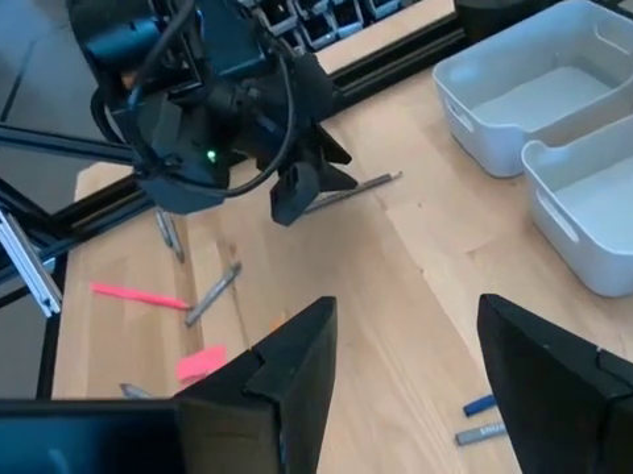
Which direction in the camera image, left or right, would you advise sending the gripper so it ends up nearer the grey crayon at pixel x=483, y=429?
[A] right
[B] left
[A]
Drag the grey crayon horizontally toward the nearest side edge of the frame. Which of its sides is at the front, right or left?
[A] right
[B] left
[A]
